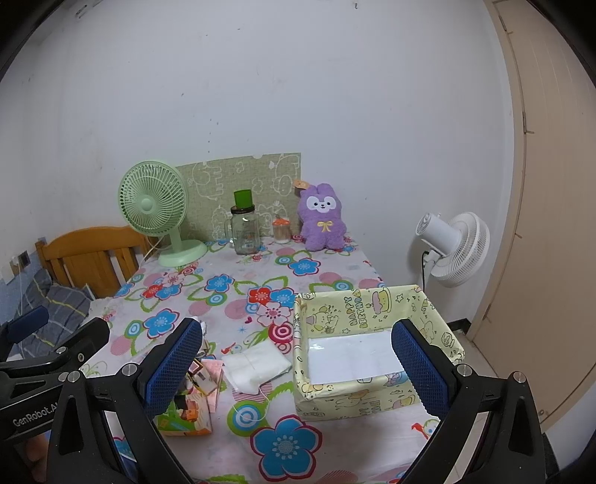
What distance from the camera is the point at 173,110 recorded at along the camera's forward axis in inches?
22.73

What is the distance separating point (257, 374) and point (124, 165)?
2.791 ft

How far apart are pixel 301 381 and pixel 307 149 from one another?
67.4 cm

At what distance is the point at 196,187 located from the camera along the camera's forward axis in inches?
27.92

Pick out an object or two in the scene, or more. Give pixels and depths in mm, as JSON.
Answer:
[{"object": "white floor fan", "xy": [455, 249], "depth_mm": 646}, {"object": "yellow patterned box", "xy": [373, 357], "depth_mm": 310}]

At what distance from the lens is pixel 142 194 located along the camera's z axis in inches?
18.77

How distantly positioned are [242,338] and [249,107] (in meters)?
0.660

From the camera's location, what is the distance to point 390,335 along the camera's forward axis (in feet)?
1.129

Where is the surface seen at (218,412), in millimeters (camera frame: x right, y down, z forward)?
(-104, 211, 242)

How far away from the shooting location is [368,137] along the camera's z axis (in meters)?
0.677

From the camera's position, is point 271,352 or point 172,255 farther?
point 172,255

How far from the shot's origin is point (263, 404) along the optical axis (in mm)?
258

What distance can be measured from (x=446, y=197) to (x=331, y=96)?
60.1 centimetres

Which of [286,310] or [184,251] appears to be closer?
[286,310]

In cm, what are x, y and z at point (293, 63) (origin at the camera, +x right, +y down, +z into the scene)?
(-0.9, -61.8, 54.9)

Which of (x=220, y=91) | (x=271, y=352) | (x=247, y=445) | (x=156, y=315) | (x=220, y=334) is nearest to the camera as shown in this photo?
(x=247, y=445)

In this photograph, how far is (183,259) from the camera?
0.638 m

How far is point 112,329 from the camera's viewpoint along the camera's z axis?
367mm
